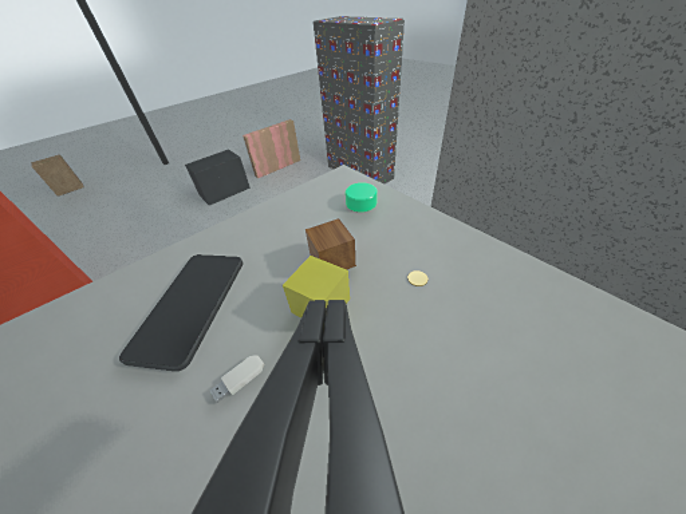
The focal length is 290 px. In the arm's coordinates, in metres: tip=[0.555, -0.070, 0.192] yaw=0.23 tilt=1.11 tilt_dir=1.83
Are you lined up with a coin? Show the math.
Coin: at (417, 279)
Where the gripper would land, going straight down: (344, 411)
Offset right in the picture ≈ 0.082 m
Offset up in the picture ≈ 0.136 m
Picture right, in the arm's axes = (cos(yaw), sin(yaw)) = (cos(0.23), sin(0.23)) = (0.974, 0.228)
Picture up, in the arm's axes = (-sin(yaw), cos(yaw)) = (-0.228, 0.974)
Move = offset right × picture right + offset up × picture up = 0.082 × (0.974, 0.228) + 0.136 × (-0.228, 0.974) = (0.049, 0.151) m
New position = tip + move = (0.555, -0.070) + (0.049, 0.151) = (0.604, 0.081) m
Length of the move = √(0.049² + 0.151²) = 0.159 m
Lined up (within 0.02 m)? 0.159 ≥ 0.02, so no
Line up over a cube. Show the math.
Cube: at (315, 284)
Where the gripper would land, going straight down: (344, 411)
Offset right in the picture ≈ -0.024 m
Offset up in the picture ≈ 0.097 m
Picture right, in the arm's axes = (cos(yaw), sin(yaw)) = (cos(0.23), sin(0.23)) = (0.974, 0.228)
Picture up, in the arm's axes = (-sin(yaw), cos(yaw)) = (-0.228, 0.974)
Move = offset right × picture right + offset up × picture up = -0.024 × (0.974, 0.228) + 0.097 × (-0.228, 0.974) = (-0.045, 0.089) m
New position = tip + move = (0.555, -0.070) + (-0.045, 0.089) = (0.510, 0.019) m
Length of the move = √((-0.045)² + 0.089²) = 0.100 m
Lined up before moving (within 0.02 m)? 0.100 ≥ 0.02, so no
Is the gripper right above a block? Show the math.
Block: at (332, 244)
Where the gripper would land, going straight down: (344, 411)
Offset right in the picture ≈ -0.010 m
Offset up in the picture ≈ 0.154 m
Picture right, in the arm's axes = (cos(yaw), sin(yaw)) = (cos(0.23), sin(0.23)) = (0.974, 0.228)
Picture up, in the arm's axes = (-sin(yaw), cos(yaw)) = (-0.228, 0.974)
Move = offset right × picture right + offset up × picture up = -0.010 × (0.974, 0.228) + 0.154 × (-0.228, 0.974) = (-0.045, 0.148) m
New position = tip + move = (0.555, -0.070) + (-0.045, 0.148) = (0.510, 0.078) m
Length of the move = √((-0.045)² + 0.148²) = 0.155 m
Lined up (within 0.02 m)? 0.155 ≥ 0.02, so no
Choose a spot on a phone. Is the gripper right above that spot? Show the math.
Phone: at (182, 315)
Where the gripper would land, going straight down: (344, 411)
Offset right in the picture ≈ -0.168 m
Offset up in the picture ≈ 0.094 m
Picture right, in the arm's axes = (cos(yaw), sin(yaw)) = (cos(0.23), sin(0.23)) = (0.974, 0.228)
Picture up, in the arm's axes = (-sin(yaw), cos(yaw)) = (-0.228, 0.974)
Move = offset right × picture right + offset up × picture up = -0.168 × (0.974, 0.228) + 0.094 × (-0.228, 0.974) = (-0.185, 0.053) m
New position = tip + move = (0.555, -0.070) + (-0.185, 0.053) = (0.370, -0.017) m
Length of the move = √((-0.185)² + 0.053²) = 0.192 m
Lined up (within 0.02 m)? 0.192 ≥ 0.02, so no
